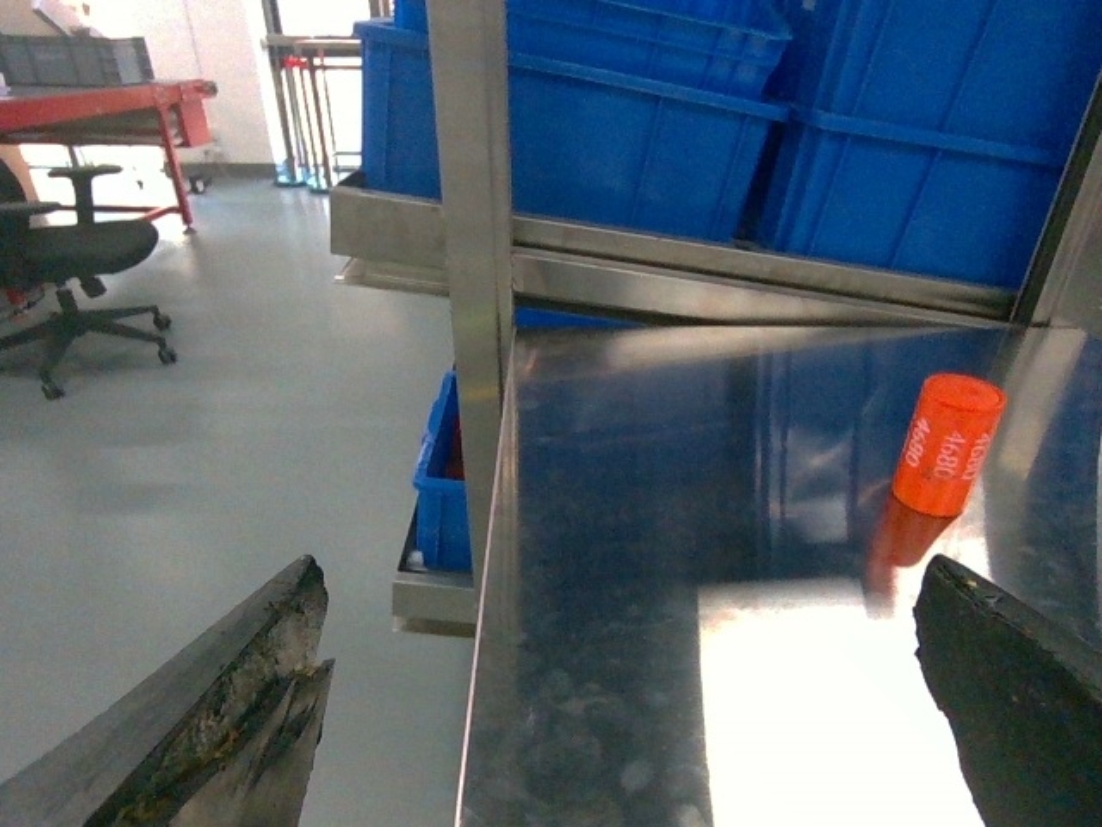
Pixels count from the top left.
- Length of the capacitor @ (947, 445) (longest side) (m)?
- 0.094 m
